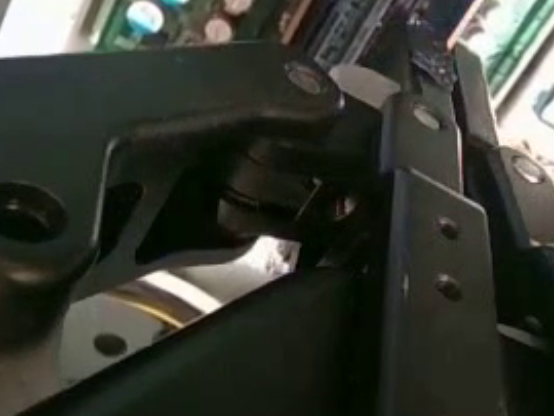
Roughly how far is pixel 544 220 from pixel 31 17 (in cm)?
13.9

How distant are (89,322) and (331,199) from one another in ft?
0.533

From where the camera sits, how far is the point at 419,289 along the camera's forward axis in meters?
0.081

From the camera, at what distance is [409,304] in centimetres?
7.8

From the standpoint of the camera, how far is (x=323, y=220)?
0.370 feet

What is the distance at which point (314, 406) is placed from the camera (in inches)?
2.90

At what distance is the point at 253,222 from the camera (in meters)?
0.110

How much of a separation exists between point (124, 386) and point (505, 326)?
47mm

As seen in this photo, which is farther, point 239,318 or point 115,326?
point 115,326

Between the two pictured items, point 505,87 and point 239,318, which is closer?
point 239,318

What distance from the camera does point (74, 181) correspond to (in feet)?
0.258

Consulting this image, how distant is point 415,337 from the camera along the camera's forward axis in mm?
75

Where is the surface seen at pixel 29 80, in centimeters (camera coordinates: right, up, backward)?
(-2.5, 1.3, -8.8)

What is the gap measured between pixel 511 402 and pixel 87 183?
0.047m

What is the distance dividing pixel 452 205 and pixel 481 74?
59 millimetres

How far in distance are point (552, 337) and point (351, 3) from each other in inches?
4.08

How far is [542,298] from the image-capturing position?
94 mm

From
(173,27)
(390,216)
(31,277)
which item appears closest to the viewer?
(31,277)

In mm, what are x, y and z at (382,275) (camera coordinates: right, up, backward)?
(11, -7, -84)

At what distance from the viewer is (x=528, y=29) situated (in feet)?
0.608

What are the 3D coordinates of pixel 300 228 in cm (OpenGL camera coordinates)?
(0.3, -0.3, -11.3)

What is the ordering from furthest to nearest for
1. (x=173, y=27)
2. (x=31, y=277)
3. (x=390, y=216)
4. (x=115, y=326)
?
(x=115, y=326) → (x=173, y=27) → (x=390, y=216) → (x=31, y=277)
